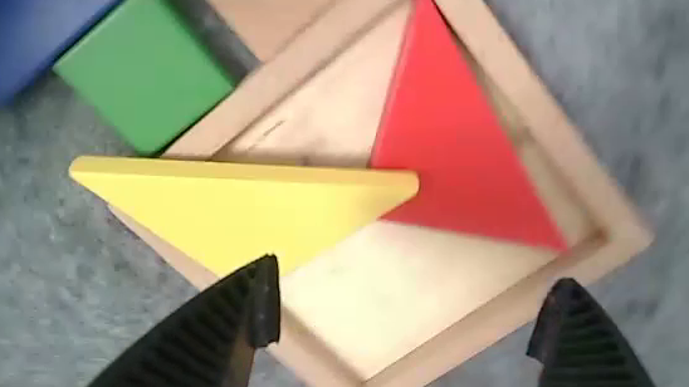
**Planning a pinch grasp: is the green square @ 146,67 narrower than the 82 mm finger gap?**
yes

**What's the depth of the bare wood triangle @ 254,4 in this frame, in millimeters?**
Looks like 164 mm.

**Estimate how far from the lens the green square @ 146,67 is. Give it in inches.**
That's 6.5 in.

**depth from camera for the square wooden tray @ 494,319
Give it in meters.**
About 0.199 m from the camera.

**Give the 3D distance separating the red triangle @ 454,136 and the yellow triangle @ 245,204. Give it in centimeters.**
About 6.7 cm.

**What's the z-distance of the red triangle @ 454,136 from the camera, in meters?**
Maybe 0.176 m.

